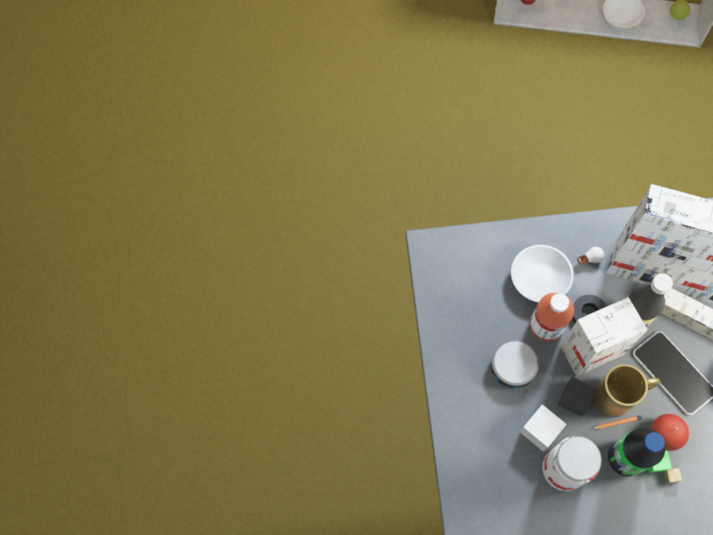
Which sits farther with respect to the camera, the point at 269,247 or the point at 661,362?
the point at 269,247

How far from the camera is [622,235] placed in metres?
1.562

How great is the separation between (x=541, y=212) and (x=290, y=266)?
0.772m

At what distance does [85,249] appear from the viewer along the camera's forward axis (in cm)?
259.1

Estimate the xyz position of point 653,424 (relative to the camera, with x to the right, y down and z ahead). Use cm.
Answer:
(52.4, 27.7, 150.0)

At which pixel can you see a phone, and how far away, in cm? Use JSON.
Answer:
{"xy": [674, 373], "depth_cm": 155.8}

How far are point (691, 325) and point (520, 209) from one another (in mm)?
1034

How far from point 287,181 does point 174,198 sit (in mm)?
354

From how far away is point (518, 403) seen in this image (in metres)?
1.561

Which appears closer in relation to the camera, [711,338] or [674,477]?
[674,477]

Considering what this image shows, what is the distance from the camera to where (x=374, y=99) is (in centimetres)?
272.3

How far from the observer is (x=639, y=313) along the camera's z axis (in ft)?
4.810

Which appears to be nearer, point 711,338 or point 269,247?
point 711,338

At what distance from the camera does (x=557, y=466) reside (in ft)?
4.580

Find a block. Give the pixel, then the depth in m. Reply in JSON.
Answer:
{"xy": [672, 475], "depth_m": 1.482}

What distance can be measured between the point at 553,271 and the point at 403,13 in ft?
4.870

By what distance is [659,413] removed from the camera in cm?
154.2

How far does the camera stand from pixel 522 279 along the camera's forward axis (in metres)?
1.638

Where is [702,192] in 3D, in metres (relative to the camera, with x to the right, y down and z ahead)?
(1.042, -0.224, 2.554)
